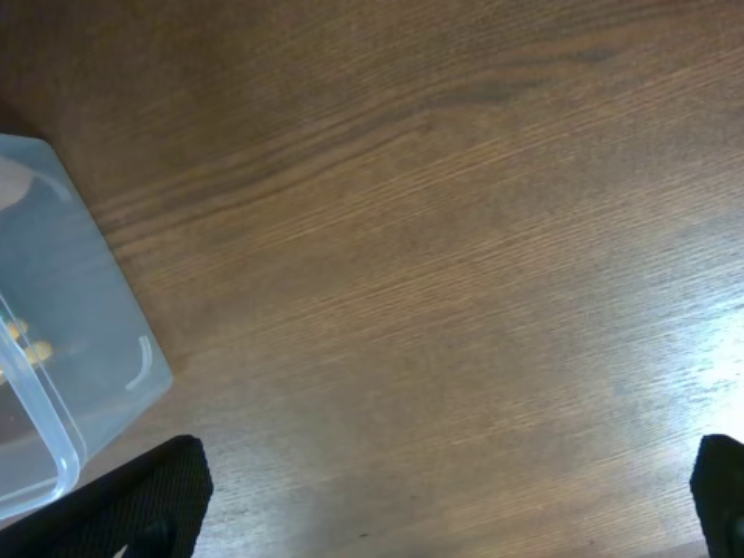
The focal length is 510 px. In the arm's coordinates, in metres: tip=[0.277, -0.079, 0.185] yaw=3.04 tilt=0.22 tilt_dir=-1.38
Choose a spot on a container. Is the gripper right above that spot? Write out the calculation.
Container: at (73, 369)
Spot straight below the gripper: (468, 264)
Error right in the image ≈ -0.190 m
Error up in the image ≈ -0.041 m
Image right, in the arm's axes = (cos(yaw), sin(yaw)) = (cos(3.04), sin(3.04)) = (-0.995, 0.101)
Image up, in the arm's axes = (-sin(yaw), cos(yaw)) = (-0.101, -0.995)
Move = error right × image right + error up × image up = -0.190 × (-0.995, 0.101) + (-0.041) × (-0.101, -0.995) = (0.193, 0.022) m
Goal = tip + move = (0.277, -0.079) + (0.193, 0.022) = (0.470, -0.057) m
Distance to move = √(0.193² + 0.022²) = 0.194 m
Lined up (within 0.02 m)? 0.194 ≥ 0.02, so no
